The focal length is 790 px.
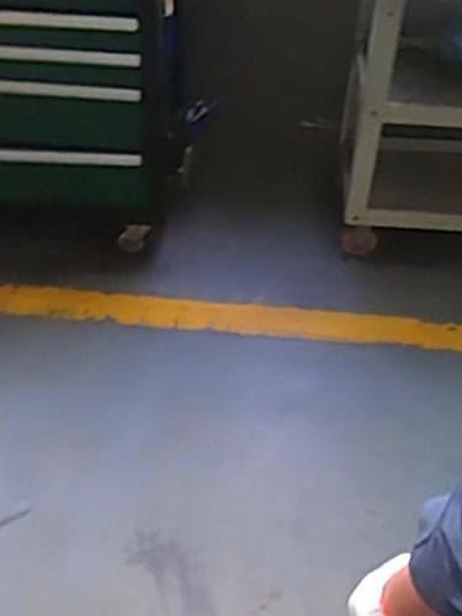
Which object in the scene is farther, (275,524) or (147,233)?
(147,233)

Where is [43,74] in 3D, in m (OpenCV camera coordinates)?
(-0.415, -0.517, 1.706)

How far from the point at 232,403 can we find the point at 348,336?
328 mm

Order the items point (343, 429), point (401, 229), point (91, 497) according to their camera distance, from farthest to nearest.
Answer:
point (401, 229) > point (343, 429) > point (91, 497)

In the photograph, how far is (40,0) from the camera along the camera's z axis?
155.8 cm

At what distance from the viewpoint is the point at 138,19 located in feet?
5.204

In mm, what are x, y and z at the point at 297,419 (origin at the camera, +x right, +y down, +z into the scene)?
(148, 249, 1783)

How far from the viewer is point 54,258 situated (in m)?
2.084

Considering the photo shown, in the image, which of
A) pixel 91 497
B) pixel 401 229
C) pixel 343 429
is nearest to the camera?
pixel 91 497

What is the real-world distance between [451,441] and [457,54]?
895 mm

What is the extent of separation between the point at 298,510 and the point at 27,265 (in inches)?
38.39

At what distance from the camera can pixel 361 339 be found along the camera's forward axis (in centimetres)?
188.8

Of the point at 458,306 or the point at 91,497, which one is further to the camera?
the point at 458,306

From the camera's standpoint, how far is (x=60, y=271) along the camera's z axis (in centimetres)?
211.0

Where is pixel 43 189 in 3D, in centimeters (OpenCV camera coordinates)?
(-46.5, -29.5, 192.3)

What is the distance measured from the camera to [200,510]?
164.8 cm

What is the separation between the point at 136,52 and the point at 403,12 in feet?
1.835

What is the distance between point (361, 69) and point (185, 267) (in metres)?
0.674

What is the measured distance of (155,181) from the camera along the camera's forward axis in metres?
1.881

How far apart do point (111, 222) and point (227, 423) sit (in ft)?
1.997

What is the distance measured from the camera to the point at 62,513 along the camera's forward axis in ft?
5.148

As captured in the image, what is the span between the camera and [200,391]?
1.799m
